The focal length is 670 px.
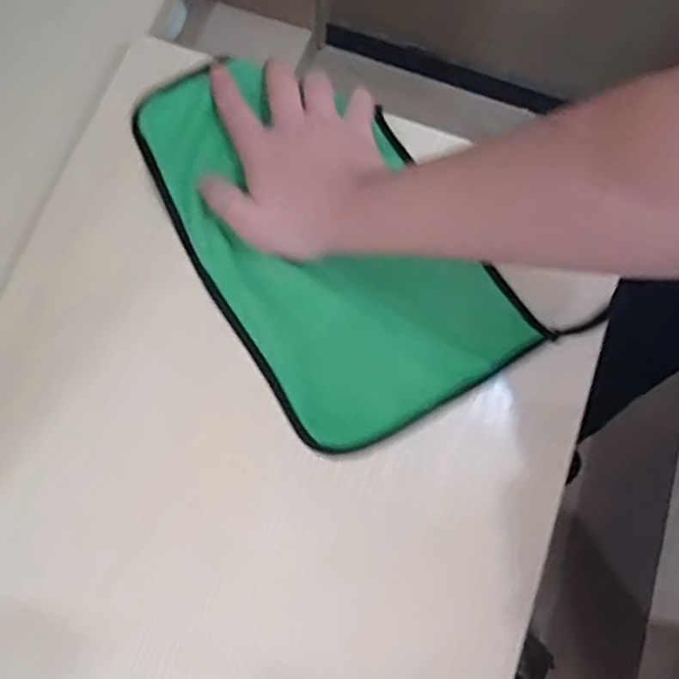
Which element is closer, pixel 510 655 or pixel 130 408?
pixel 510 655

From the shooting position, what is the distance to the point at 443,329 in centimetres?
45.6

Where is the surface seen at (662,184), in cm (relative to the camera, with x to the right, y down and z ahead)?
(14.5, -6.9, 30.2)

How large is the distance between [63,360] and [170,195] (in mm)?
145

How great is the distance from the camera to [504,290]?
46.4 centimetres

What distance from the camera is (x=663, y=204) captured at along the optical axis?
1.010 feet

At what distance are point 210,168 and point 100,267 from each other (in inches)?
4.54

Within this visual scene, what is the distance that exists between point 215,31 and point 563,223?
845mm

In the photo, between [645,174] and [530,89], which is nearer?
[645,174]

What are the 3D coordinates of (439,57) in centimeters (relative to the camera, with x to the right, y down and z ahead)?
(15.2, -43.0, 102.7)

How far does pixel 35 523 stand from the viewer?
1.476ft

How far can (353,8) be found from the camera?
978 mm

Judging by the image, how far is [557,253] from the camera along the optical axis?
14.26 inches

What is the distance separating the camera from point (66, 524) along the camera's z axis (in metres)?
0.452

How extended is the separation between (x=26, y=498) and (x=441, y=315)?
0.308 metres

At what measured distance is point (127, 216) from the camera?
507 millimetres

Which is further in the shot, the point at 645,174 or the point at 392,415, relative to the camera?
the point at 392,415

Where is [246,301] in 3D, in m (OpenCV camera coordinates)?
(-0.064, -0.026, 0.461)

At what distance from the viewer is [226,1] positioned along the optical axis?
0.991 meters

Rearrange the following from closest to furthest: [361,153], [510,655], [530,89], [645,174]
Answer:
[645,174], [510,655], [361,153], [530,89]

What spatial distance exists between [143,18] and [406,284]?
31.3cm

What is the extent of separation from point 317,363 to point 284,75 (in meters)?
0.212

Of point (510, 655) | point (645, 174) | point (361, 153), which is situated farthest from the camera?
point (361, 153)
